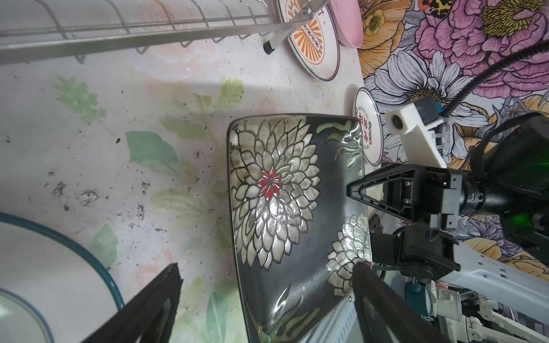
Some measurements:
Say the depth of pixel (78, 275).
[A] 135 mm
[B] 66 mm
[A]

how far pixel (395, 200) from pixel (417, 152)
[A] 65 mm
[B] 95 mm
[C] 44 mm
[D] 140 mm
[A]

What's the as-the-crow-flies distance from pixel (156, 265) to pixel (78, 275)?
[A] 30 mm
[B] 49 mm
[B]

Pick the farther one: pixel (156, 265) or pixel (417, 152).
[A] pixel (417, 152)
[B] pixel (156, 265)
[A]

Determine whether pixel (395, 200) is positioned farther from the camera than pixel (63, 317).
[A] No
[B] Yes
[B]

